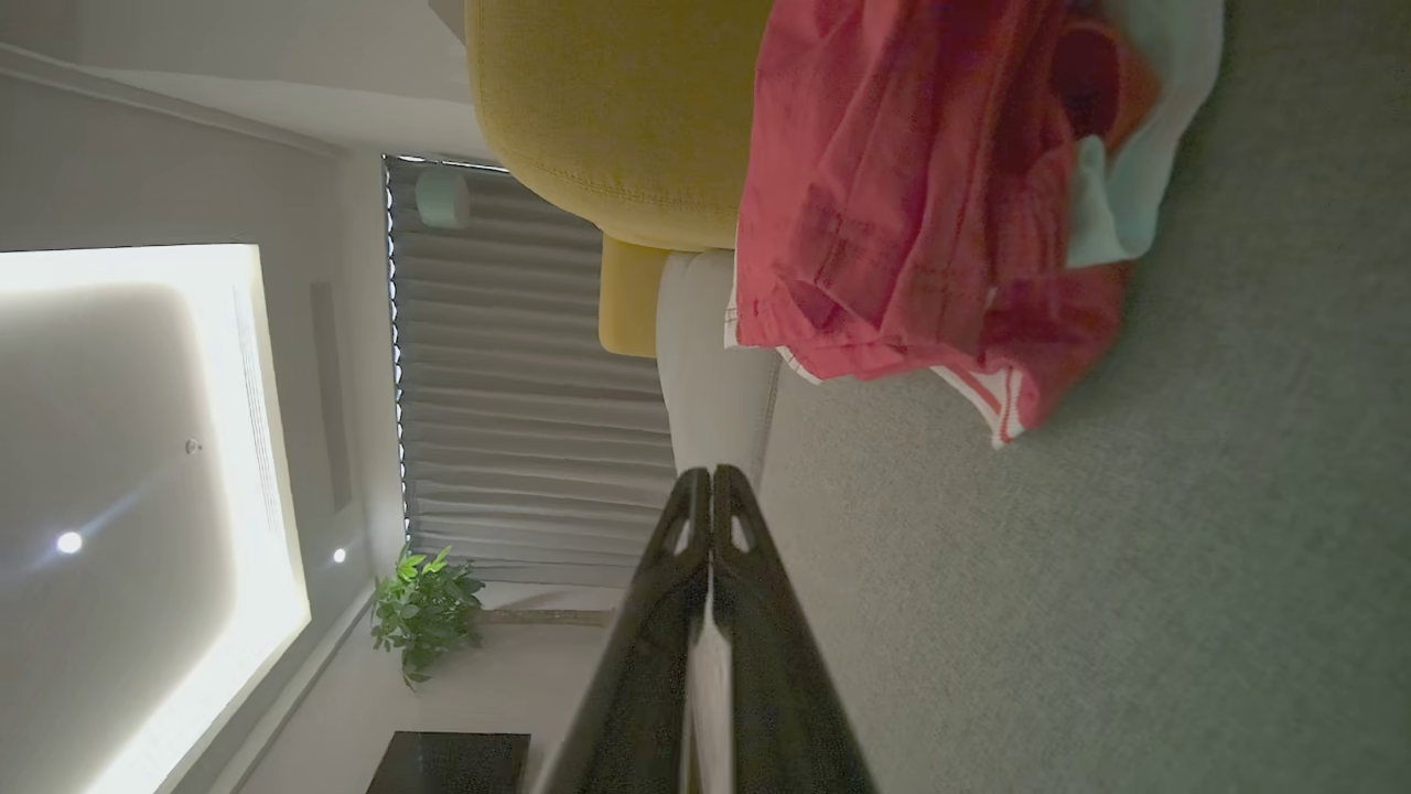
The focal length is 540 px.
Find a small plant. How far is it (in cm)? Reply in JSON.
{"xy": [424, 605], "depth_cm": 346.8}
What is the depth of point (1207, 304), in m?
0.118
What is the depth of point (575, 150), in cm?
48.2
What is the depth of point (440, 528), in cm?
415.3
